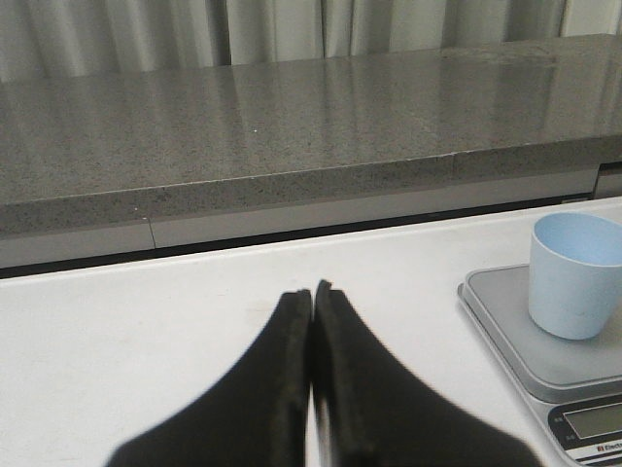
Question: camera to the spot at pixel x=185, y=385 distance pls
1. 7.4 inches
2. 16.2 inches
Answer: 2

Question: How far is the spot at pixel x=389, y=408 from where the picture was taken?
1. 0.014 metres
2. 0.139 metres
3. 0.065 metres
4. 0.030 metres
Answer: 3

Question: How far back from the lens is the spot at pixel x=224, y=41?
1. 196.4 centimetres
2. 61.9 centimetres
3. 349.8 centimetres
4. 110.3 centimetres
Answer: 4

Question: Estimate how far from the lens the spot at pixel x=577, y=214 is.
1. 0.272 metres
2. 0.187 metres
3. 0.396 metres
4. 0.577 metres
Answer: 3

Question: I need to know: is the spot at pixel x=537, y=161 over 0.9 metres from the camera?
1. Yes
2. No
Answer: 2

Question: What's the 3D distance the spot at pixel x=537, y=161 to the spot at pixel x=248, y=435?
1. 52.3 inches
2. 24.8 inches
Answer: 2

